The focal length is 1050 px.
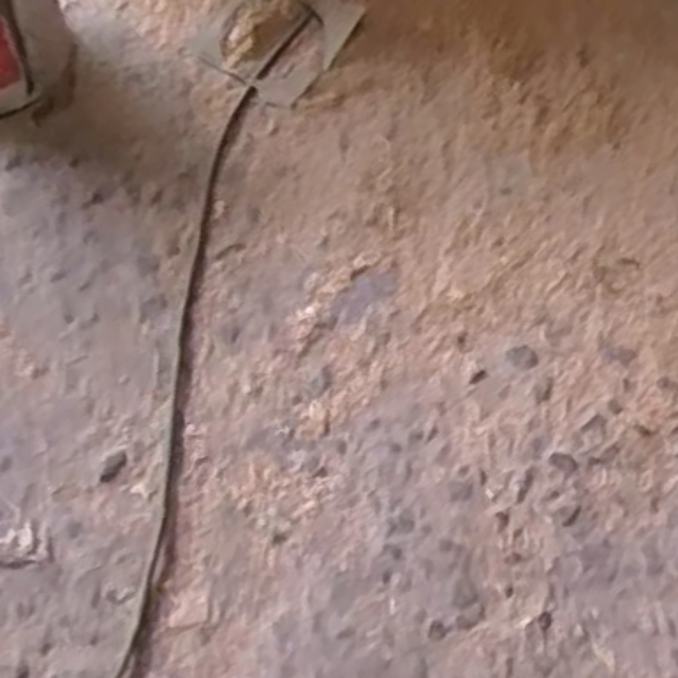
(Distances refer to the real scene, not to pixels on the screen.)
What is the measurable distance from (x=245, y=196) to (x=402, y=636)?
43.8cm

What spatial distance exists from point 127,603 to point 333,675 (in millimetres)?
169

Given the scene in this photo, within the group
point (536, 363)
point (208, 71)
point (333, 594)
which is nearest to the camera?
point (333, 594)

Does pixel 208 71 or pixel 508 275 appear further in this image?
pixel 208 71

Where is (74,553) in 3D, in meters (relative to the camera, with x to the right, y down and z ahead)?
(-0.206, 0.167, 0.871)

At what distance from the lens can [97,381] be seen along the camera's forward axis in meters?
0.939

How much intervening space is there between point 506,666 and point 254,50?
664 mm

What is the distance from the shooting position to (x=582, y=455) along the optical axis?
0.892m

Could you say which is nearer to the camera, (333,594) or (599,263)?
(333,594)

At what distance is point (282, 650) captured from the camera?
2.718ft

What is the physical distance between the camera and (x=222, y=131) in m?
1.069

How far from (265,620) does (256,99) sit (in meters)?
0.521

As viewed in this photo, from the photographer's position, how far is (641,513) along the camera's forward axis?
0.873 m

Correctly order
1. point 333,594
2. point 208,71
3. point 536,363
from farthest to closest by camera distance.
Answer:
point 208,71 > point 536,363 > point 333,594

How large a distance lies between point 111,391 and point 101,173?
23.7 centimetres

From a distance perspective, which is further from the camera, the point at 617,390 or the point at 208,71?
the point at 208,71

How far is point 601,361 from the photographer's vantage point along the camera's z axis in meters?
0.934

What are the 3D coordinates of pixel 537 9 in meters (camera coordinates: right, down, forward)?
(0.215, -0.357, 1.106)

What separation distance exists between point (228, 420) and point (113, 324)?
0.143m

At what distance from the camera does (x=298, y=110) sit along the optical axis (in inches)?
42.06

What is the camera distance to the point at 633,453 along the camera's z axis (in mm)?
895

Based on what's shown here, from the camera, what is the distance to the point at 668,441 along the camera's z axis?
90.1 centimetres

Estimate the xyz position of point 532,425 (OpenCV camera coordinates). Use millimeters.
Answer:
(167, 74, 904)
